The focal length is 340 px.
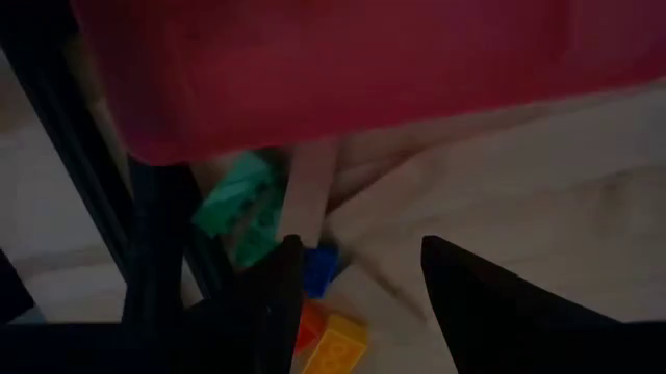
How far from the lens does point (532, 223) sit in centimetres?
23.2

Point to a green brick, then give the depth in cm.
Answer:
[241,206], 21.8 cm

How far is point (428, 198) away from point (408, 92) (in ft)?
0.239

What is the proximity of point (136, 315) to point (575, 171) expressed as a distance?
0.274m

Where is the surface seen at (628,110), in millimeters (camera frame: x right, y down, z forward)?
(178, -48, 202)

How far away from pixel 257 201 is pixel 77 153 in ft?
0.433

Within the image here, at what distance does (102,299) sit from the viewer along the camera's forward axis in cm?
28.9

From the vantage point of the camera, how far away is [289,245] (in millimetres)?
92

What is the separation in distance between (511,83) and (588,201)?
97 mm

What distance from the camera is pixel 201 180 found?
9.48 inches

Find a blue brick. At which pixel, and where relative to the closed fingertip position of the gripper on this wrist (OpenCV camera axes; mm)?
[316, 267], offset (-23, 35, 125)

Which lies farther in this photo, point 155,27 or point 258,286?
point 155,27

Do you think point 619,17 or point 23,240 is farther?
point 23,240

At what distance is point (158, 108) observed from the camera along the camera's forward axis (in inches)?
8.02

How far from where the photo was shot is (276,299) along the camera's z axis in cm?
6.8

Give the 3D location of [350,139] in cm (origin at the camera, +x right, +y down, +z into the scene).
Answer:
(1.0, -3.3, 22.2)

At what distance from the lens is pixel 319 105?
216 mm

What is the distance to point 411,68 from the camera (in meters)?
0.205

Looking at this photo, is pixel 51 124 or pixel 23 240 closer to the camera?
pixel 51 124
